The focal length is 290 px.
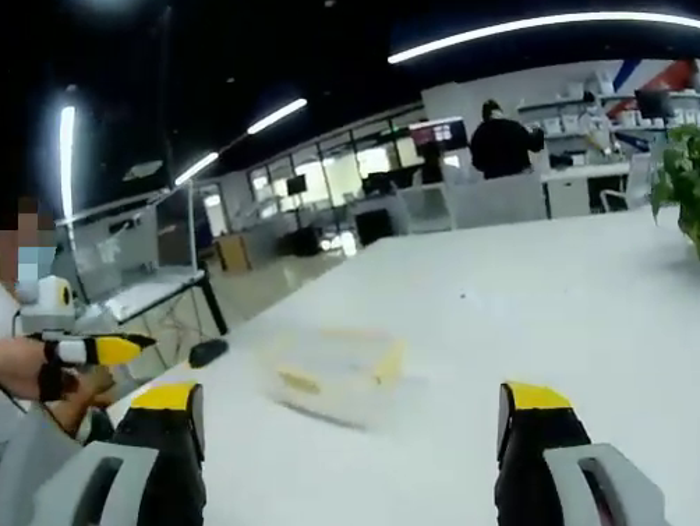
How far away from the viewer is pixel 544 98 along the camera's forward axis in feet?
11.48

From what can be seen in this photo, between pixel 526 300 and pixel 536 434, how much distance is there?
0.49m

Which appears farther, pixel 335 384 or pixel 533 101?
pixel 533 101

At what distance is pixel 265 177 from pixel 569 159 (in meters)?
5.55

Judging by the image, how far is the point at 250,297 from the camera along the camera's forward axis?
3.36 meters

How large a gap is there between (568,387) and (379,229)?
419.1cm

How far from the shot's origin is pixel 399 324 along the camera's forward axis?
1.763 ft

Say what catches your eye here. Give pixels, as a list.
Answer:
- container (332, 374)

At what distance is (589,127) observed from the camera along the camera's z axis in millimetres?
3000

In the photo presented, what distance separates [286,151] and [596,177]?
5.24 metres

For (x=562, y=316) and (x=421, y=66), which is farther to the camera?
(x=421, y=66)

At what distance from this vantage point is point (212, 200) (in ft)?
17.06

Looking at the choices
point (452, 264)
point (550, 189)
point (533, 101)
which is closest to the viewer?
point (452, 264)

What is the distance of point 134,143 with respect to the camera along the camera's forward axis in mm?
3313

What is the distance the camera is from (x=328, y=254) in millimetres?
4603

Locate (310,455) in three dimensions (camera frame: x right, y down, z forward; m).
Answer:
(-0.044, 0.217, 0.280)

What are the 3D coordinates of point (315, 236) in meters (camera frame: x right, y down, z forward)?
(-0.569, -0.440, 4.898)

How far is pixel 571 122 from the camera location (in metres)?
3.27
